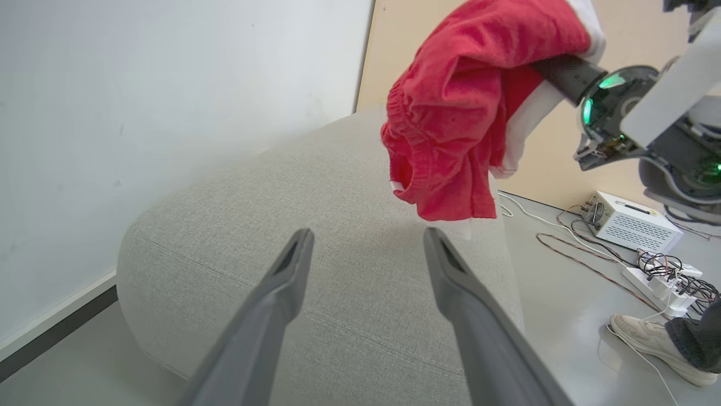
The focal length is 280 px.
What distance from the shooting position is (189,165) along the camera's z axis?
682mm

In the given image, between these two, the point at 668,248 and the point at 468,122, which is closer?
the point at 468,122

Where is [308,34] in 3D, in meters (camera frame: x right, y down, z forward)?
(-0.178, -0.625, 0.941)

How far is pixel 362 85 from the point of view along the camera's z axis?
1.349m

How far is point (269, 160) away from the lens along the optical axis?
51.4 centimetres

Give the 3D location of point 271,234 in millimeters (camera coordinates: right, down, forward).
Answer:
(-115, 25, 356)

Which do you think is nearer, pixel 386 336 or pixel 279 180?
pixel 386 336

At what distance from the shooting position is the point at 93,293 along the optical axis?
0.539m

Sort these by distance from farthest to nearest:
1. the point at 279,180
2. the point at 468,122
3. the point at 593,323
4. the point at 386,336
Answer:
the point at 593,323 > the point at 279,180 > the point at 386,336 > the point at 468,122

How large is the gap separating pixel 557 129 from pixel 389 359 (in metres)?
1.477

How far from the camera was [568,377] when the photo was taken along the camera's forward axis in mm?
633

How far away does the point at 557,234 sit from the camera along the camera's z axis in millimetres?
1229

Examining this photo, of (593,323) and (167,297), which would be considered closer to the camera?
(167,297)

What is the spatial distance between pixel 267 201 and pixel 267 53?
61.3cm

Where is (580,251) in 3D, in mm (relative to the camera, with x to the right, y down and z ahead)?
(936, 155, 1142)

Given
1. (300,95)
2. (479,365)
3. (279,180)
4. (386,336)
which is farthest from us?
(300,95)

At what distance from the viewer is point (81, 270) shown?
0.513 m

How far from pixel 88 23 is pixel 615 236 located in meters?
1.834

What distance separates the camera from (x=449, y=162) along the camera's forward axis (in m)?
0.214

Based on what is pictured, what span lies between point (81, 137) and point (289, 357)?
1.677 feet

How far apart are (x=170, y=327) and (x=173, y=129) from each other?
462 millimetres

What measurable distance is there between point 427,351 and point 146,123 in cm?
65.5

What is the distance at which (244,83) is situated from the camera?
757 millimetres
